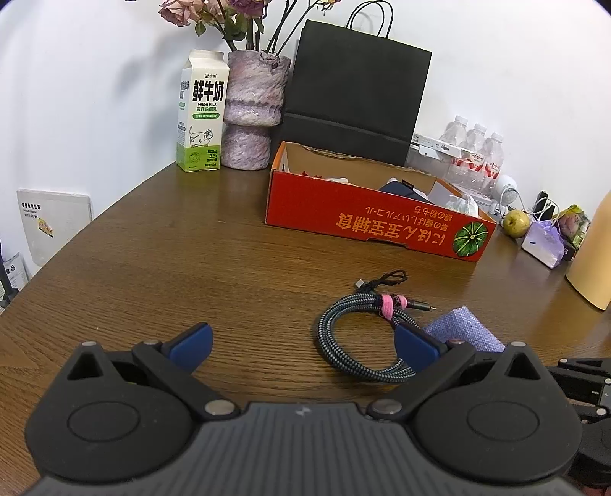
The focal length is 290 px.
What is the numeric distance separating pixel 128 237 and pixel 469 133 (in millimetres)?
743

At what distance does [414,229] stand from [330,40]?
0.382 m

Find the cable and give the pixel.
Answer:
(363, 336)

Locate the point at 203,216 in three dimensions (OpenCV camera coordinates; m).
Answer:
(-0.126, -0.047, 0.342)

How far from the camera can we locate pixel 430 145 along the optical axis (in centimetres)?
51.2

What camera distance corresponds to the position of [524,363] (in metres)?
0.070

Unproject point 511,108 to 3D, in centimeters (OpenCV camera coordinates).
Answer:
(56.0, -39.3, 53.9)

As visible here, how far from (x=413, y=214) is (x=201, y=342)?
299 mm

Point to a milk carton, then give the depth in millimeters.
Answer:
(201,113), 435 millimeters

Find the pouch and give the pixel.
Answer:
(464,334)

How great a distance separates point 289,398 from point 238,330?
0.066m

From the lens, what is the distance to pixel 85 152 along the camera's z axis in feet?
1.946

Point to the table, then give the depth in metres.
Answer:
[153, 260], 0.249 metres

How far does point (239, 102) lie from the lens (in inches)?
17.98

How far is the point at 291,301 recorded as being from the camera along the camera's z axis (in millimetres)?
239

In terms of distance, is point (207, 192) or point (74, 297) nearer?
point (74, 297)

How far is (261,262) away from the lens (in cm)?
28.1

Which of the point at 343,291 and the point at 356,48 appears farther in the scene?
the point at 356,48

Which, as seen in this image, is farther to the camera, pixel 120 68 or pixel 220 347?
pixel 120 68

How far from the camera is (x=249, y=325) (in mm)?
206

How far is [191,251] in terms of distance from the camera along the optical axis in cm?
27.4

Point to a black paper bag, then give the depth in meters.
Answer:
(355,95), 0.468 meters
